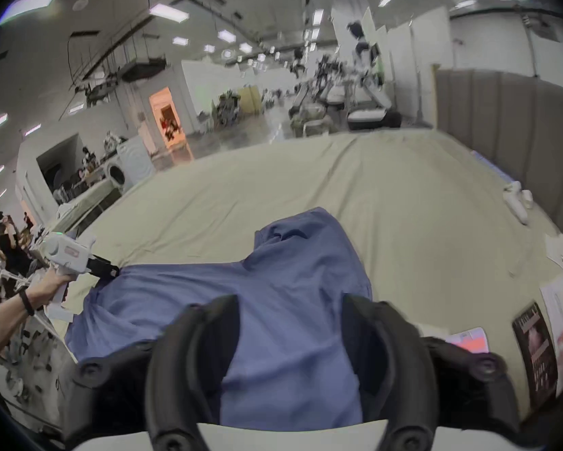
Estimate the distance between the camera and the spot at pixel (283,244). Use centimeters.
The spot at pixel (283,244) sits about 32.8 centimetres away.
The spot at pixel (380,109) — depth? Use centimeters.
Somewhere near 192.3 centimetres.
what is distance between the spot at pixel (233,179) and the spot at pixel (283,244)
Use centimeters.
My estimate is 42.2 centimetres.
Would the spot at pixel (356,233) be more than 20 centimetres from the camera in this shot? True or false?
true
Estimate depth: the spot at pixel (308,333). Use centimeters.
It's 21.0 centimetres away.
